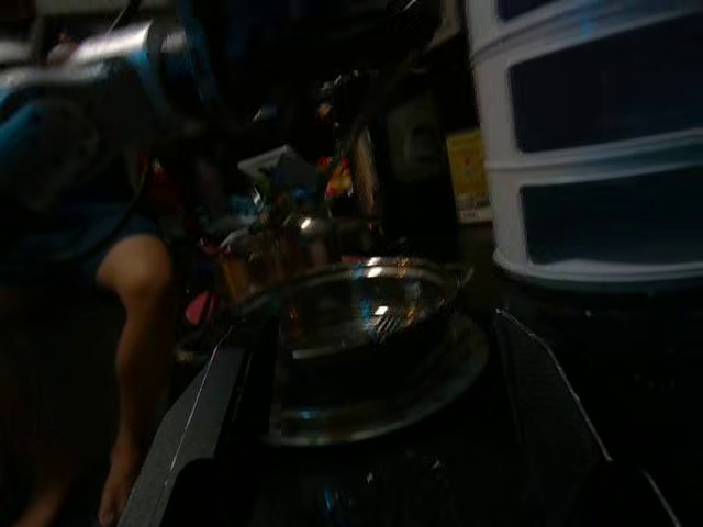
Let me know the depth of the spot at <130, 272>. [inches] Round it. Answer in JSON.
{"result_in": 35}
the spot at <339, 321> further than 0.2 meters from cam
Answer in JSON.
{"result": true}
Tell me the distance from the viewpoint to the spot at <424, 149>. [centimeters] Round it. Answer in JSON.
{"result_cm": 70}
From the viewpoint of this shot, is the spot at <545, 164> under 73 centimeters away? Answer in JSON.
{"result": true}
